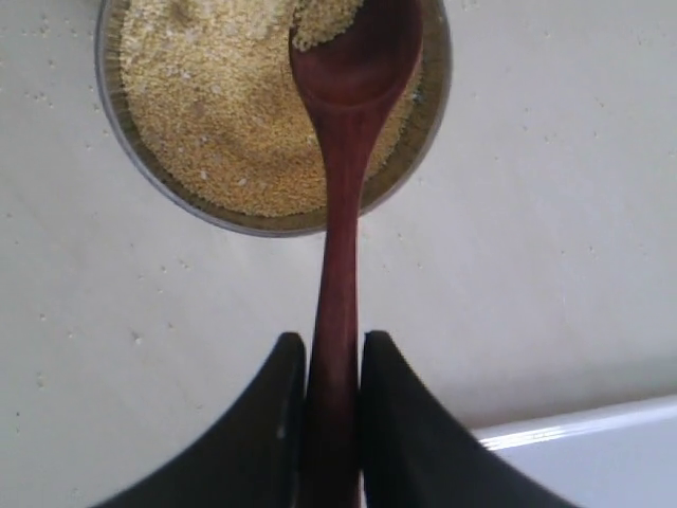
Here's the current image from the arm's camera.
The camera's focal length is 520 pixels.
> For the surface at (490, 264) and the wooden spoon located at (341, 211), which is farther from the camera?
the surface at (490, 264)
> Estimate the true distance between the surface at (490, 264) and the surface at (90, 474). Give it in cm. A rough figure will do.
about 24cm
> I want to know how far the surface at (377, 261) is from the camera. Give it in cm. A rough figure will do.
about 29cm
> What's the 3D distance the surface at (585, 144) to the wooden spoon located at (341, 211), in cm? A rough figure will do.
about 25cm
